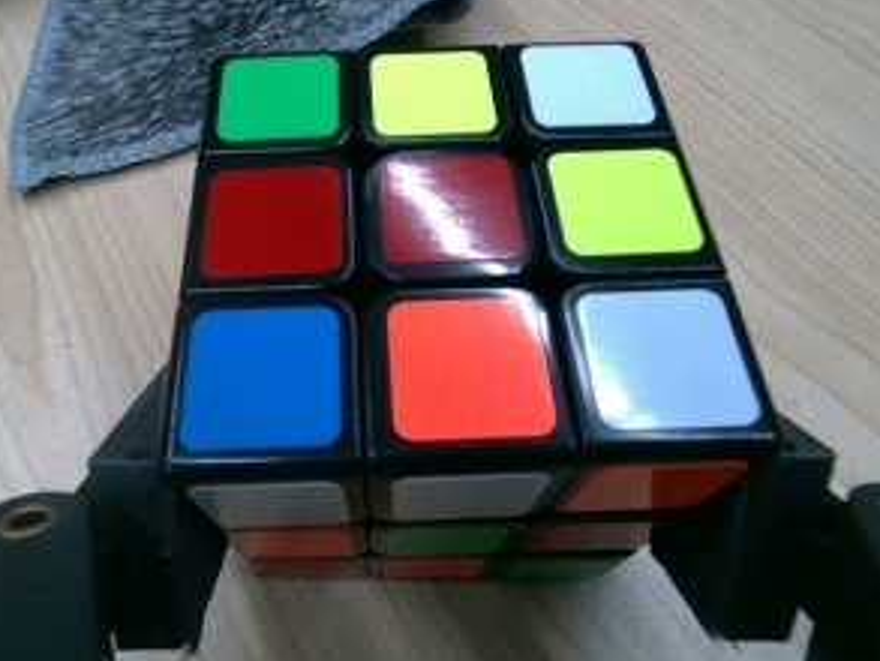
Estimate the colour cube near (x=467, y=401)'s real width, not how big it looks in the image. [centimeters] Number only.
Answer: 5.9
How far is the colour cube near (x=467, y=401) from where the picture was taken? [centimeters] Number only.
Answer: 6.3
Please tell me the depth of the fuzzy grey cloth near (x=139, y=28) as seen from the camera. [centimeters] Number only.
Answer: 16.6
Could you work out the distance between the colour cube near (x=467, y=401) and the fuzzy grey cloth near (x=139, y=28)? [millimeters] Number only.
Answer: 150
